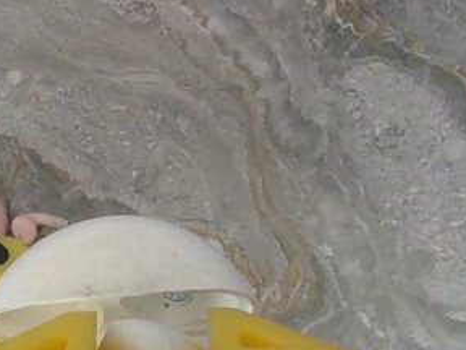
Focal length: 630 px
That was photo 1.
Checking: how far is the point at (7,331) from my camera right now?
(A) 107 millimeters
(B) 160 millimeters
A
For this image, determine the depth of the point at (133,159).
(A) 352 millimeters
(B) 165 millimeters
A
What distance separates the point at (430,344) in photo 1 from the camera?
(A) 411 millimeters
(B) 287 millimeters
B
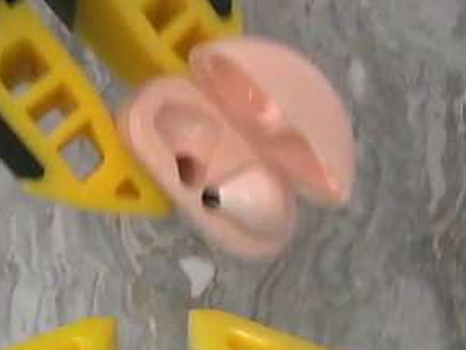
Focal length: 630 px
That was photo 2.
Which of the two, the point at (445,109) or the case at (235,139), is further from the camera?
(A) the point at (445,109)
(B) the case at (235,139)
A
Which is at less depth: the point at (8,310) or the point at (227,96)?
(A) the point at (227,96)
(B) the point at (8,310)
A
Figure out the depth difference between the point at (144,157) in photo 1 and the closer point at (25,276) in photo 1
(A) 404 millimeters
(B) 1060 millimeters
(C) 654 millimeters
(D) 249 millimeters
D
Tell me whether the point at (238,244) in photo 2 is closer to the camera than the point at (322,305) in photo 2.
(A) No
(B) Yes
B
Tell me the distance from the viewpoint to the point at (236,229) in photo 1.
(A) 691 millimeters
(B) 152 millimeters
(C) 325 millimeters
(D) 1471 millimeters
C
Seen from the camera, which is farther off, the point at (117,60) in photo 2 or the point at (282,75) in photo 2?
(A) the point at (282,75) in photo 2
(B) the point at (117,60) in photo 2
B
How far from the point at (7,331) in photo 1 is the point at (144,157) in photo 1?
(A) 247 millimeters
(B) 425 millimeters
A
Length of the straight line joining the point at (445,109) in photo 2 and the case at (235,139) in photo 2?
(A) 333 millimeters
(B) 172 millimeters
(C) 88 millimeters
A
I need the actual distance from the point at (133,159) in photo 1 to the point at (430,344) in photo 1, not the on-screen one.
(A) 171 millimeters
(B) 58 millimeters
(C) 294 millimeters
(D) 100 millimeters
A
